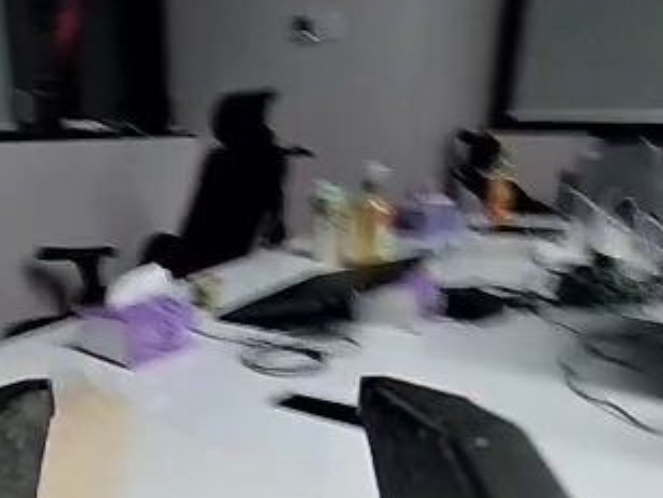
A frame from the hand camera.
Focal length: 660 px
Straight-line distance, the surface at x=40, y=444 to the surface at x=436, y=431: 5.5 cm.
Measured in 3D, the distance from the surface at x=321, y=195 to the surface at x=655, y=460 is 77.9 cm.
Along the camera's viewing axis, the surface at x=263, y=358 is 77.6 cm out.
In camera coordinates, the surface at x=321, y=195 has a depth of 126.5 cm.
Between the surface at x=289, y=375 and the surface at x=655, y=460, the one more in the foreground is the surface at x=655, y=460.
